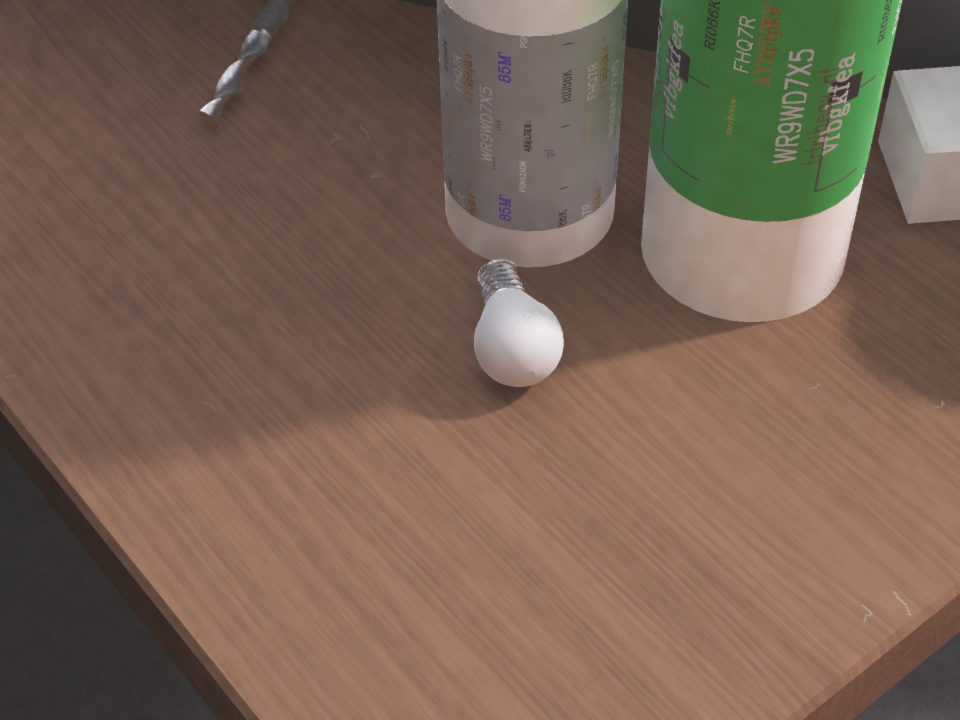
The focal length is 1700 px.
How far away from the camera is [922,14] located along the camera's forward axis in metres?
0.52

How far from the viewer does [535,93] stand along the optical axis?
44.6cm

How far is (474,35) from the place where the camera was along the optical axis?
438 mm

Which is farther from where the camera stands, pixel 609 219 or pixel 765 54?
pixel 609 219

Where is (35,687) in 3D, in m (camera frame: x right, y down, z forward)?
(-0.372, 0.274, 1.419)

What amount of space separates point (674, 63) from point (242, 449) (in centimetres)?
15.2

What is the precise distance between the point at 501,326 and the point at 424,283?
49 millimetres

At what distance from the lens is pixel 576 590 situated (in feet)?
1.39

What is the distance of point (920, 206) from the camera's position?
49.9cm

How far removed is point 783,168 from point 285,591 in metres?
0.17

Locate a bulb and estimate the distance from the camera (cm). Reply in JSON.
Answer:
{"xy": [514, 329], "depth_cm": 45.0}

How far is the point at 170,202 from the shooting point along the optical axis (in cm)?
51.6

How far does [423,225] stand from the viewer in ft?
1.67

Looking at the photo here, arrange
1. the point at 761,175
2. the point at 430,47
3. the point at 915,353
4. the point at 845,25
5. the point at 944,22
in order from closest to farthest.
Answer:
the point at 845,25 → the point at 761,175 → the point at 915,353 → the point at 944,22 → the point at 430,47

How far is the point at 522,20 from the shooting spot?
428 millimetres

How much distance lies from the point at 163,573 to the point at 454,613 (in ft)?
0.24

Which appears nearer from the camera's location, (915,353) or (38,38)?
(915,353)

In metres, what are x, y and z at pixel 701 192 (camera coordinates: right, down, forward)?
(0.059, -0.045, 0.451)
